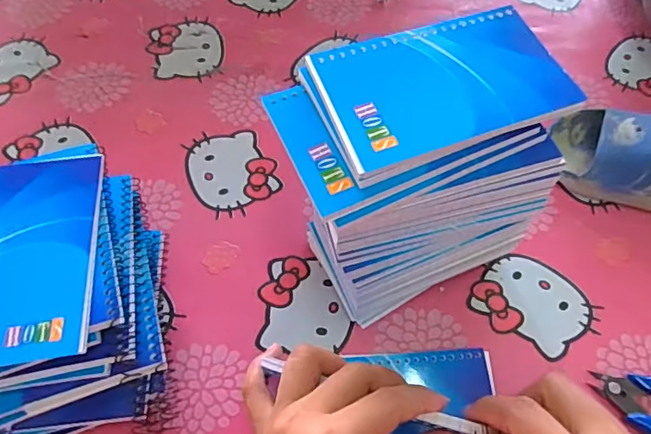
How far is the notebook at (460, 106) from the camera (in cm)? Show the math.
Edges: (328, 126), (546, 49)
Physical size ~ 12.7 cm
Apparent size = sqrt((546 - 328)**2 + (126 - 49)**2) = 231 px
Focal length ~ 510 px
Depth = focal length * physical size / apparent size = 510 * 12.7 / 231 = 28.0 cm
